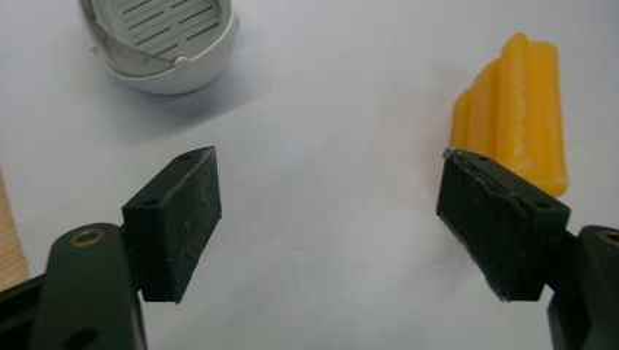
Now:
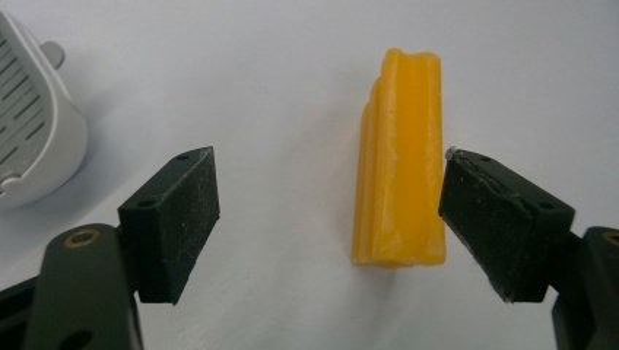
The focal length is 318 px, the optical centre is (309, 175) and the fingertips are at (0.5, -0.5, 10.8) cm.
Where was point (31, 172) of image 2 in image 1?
[198, 59]
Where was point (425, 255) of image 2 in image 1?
[551, 182]
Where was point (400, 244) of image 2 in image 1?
[531, 167]
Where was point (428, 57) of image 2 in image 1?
[547, 46]
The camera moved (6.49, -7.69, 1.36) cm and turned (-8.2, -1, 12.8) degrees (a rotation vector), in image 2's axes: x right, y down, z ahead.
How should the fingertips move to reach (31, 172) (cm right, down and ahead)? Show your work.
In image 1: (198, 59)
Lens distortion: small
Corrected for the turn = (198, 59) rotated by (8.2, 1, -12.8) degrees = (168, 35)
Parallax in x = 168 - 31 = 137 px
Pixels from centre = 168 - 309 = -141 px
Depth = (focal length * move right - pixels from centre * move ahead) / parallax = (318 * 6.49 - (-141) * 1.36) / 137 = (2063.82 - (-191.76)) / 137 = 2255.58 / 137 = 16.5 cm
Right of the camera: about -14.6 cm
Down from the camera: about -0.1 cm
Offset = (right, down, depth) - fingertips = (-14.6, -0.1, 16.5) - (0.5, -0.5, 10.8) = (-15.1, 0.4, 5.7) cm
Would closing now pinch that exact spot? no
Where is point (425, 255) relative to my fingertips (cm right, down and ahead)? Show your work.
In image 1: (551, 182)
Lens distortion: small
Corrected for the turn = (551, 182) rotated by (8.2, 1, -12.8) degrees = (555, 80)
Parallax in y = 80 - 255 = -175 px
Pixels from centre = 80 - 175 = -95 px
Depth = (focal length * move down - pixels from centre * move ahead) / parallax = (318 * (-7.69) - (-95) * 1.36) / (-175) = (-2445.42 - (-129.2)) / (-175) = -2316.22 / (-175) = 13.2 cm
Right of the camera = (x - centre x) * depth / focal length = (425 - 309) * 13.2 / 318 = 4.8 cm
Down from the camera = (y - centre y) * depth / focal length = (255 - 175) * 13.2 / 318 = 3.3 cm
Offset = (right, down, depth) - fingertips = (4.8, 3.3, 13.2) - (0.5, -0.5, 10.8) = (4.3, 3.8, 2.4) cm
Would closing now pinch that exact spot? no
